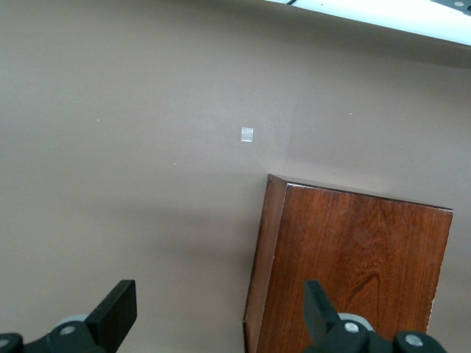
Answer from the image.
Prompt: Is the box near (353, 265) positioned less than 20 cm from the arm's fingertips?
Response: Nope

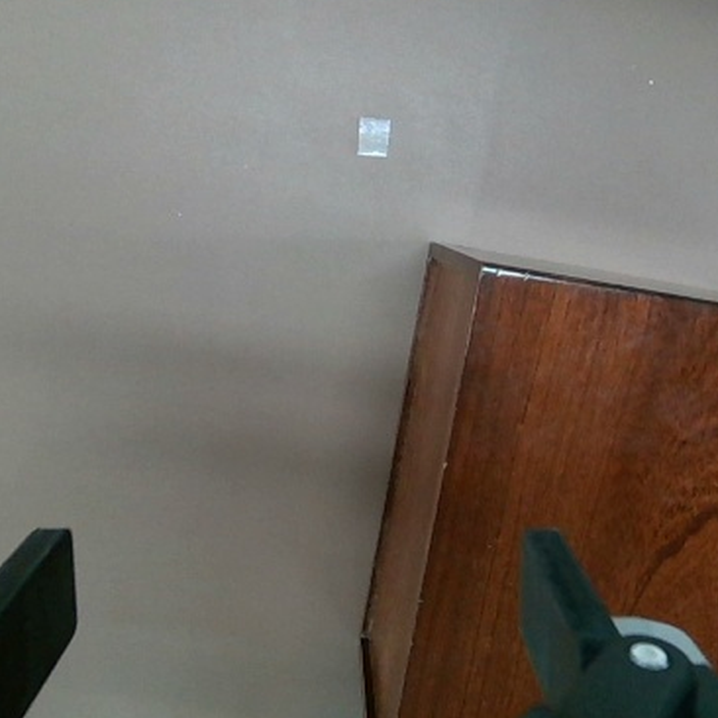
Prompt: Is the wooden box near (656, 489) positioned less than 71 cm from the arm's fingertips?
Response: Yep

